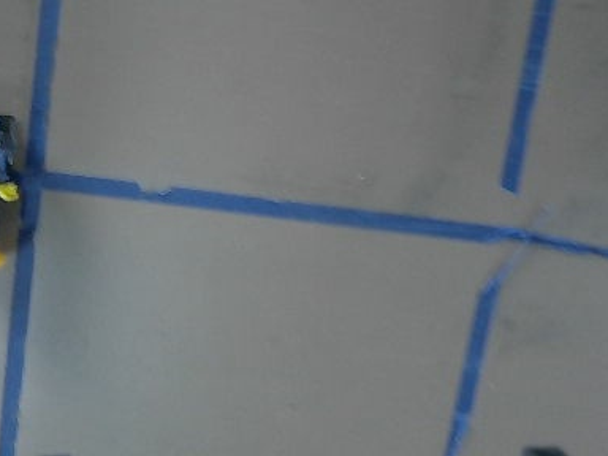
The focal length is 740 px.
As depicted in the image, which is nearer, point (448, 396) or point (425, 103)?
point (425, 103)

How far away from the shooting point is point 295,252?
1.259ft

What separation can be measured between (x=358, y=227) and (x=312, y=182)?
3.3 cm

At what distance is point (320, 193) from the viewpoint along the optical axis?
0.38 metres

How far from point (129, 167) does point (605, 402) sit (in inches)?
11.16

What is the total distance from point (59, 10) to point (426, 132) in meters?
0.19

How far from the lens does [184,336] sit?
388 millimetres

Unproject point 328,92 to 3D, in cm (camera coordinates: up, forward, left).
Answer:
(6.8, 36.9, -1.2)

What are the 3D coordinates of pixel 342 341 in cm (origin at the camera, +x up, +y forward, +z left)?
(-6.0, 39.5, -2.0)

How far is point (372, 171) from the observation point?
0.38m

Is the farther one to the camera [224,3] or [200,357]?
[200,357]

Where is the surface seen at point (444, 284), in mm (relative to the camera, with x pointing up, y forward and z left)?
(-29, 394, -73)

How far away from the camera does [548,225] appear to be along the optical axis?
1.286ft

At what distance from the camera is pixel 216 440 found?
40.0cm

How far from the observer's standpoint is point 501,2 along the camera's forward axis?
36.8 centimetres

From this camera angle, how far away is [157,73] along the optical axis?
0.36 meters

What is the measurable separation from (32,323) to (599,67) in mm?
318

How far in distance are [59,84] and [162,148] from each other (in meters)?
0.06

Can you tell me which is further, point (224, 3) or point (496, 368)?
point (496, 368)

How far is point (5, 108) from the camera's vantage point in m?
0.36

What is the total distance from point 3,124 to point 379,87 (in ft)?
0.61
